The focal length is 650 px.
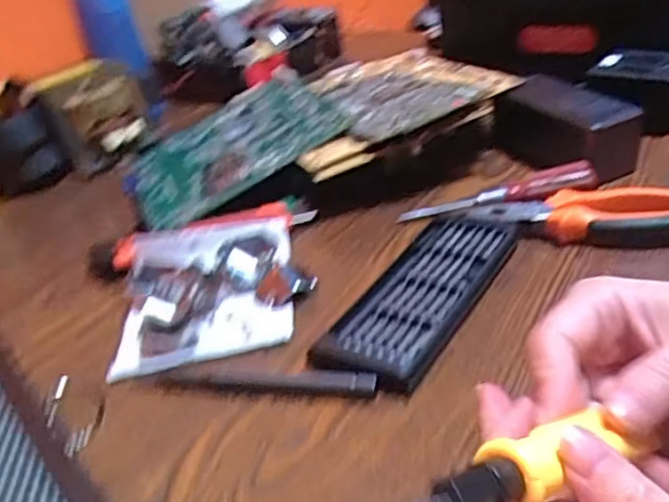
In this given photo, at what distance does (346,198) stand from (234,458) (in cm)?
23.8

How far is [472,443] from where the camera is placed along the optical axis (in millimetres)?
291

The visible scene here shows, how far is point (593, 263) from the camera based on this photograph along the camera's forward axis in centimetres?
40.0

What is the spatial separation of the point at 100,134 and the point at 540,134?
0.388 m

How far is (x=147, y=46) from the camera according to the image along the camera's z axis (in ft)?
2.434

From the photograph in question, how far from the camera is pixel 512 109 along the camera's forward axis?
0.514 m

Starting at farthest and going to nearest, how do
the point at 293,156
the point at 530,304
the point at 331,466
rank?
the point at 293,156 → the point at 530,304 → the point at 331,466

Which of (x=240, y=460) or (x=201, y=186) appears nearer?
(x=240, y=460)

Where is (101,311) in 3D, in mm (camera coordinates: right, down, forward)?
(-149, 40, 443)

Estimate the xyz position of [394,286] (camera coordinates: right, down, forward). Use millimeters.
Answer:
(36, 21, 388)

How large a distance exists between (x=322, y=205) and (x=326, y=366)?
7.13 inches

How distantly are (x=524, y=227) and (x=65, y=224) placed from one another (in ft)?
1.292

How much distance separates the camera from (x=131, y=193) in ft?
1.936

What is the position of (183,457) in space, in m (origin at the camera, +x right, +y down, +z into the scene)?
(-0.072, 0.100, 0.321)

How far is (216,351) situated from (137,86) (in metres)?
0.362

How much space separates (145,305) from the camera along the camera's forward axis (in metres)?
0.408

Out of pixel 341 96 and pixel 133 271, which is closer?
pixel 133 271

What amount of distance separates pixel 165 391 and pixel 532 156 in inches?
13.25

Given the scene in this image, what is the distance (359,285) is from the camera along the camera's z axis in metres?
0.421

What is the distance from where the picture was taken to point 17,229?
1.928 feet

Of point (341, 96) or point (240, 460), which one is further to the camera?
point (341, 96)

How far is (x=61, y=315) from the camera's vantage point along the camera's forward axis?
0.447 m

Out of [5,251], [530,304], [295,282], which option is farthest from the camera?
[5,251]
